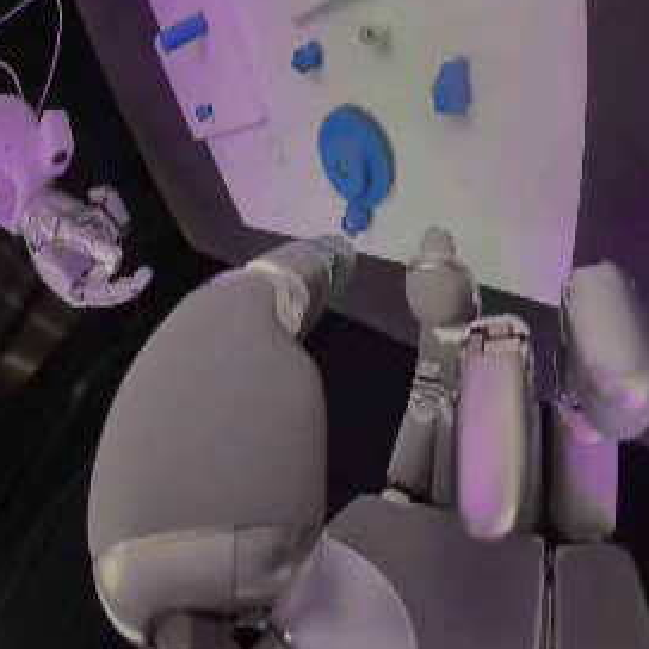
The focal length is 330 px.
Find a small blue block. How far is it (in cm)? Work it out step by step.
Position in the image: (452, 87)
Endpoints: (453, 60), (453, 113)
Span in pixels = 113 - 60 = 53 px
Physical span ≈ 2.1 cm
Depth = focal length · physical span / span in pixels = 330 · 2.1 / 53 = 13.1 cm
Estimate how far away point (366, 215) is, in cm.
24.7
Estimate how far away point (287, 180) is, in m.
0.296
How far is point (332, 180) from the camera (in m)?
0.225
